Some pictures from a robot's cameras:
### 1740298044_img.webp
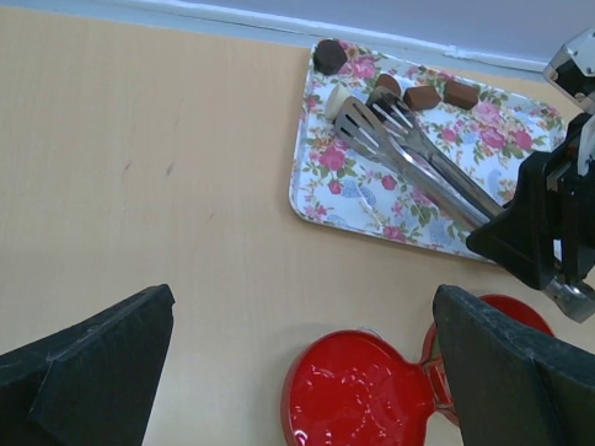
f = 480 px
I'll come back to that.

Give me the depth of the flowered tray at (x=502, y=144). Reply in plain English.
Close to 19.9 inches.
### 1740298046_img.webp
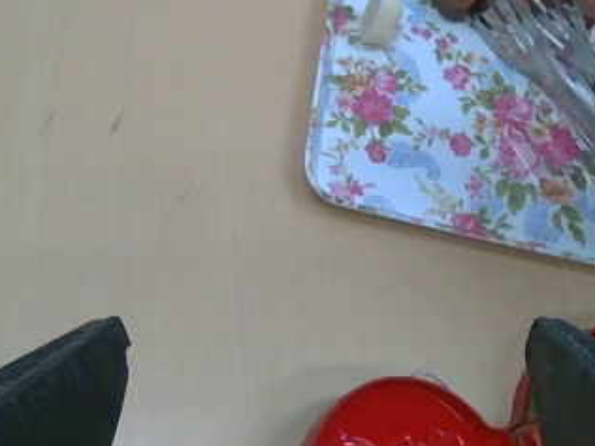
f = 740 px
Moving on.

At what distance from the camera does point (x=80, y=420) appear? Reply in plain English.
I'd estimate 5.0 inches.
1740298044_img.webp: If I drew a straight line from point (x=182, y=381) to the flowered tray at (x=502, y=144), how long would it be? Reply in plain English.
About 15.6 inches apart.
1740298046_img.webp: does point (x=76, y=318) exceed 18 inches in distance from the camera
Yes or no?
No
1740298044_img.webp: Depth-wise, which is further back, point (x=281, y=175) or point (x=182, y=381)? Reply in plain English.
Point (x=281, y=175) is more distant.
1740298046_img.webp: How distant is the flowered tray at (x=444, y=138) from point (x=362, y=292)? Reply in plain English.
Around 4.5 inches.
